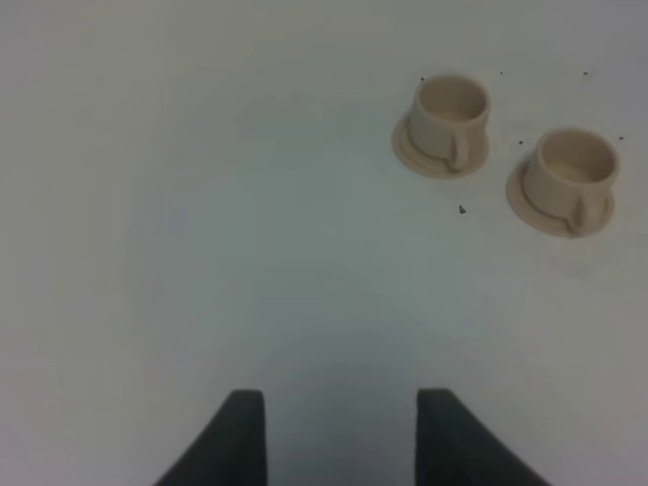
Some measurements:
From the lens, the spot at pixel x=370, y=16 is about 0.59 m away.
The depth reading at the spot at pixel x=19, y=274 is 0.43 m.
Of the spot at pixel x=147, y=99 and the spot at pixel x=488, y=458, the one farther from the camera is the spot at pixel x=147, y=99.
